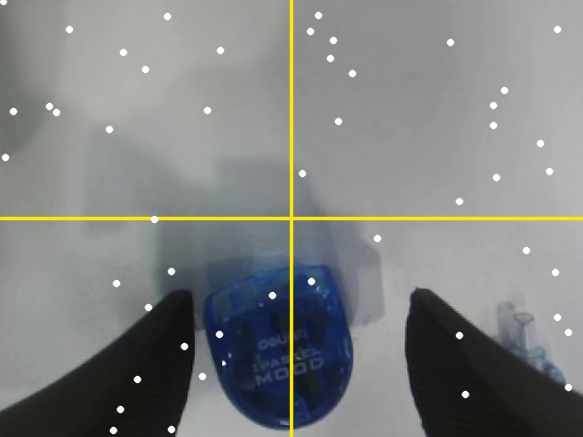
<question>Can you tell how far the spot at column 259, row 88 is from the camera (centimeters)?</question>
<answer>12.0 cm</answer>
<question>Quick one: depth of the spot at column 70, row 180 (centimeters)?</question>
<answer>11.7 cm</answer>
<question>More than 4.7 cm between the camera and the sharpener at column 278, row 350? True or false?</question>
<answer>true</answer>
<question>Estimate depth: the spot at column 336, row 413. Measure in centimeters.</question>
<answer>13.7 cm</answer>
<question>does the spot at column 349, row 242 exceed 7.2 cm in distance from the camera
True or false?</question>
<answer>true</answer>
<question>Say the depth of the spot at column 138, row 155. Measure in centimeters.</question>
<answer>11.9 cm</answer>
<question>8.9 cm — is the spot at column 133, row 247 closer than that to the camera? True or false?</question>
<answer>false</answer>
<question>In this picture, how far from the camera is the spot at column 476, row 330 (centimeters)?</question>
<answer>9.5 cm</answer>
